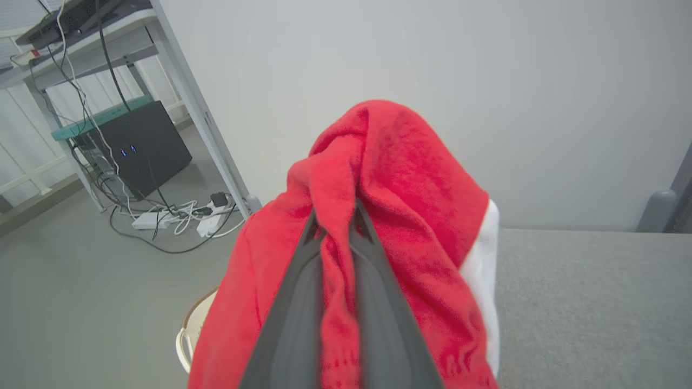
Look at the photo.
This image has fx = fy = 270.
Question: Say the depth of point <519, 357>.
Answer: 22.6 centimetres

Question: between point <125, 163> and point <494, 79> which is further from camera
Answer: Point <125, 163>

Question: Which is nearer to us in this shot, the black box at <135, 145> or point <283, 26>?
Answer: Point <283, 26>

Question: camera to point <360, 27> distance pls
Answer: 46.6 centimetres

Question: Not the pixel distance, the real one: how far is point <283, 26> from the black box at <135, 145>?
Answer: 120.6 centimetres

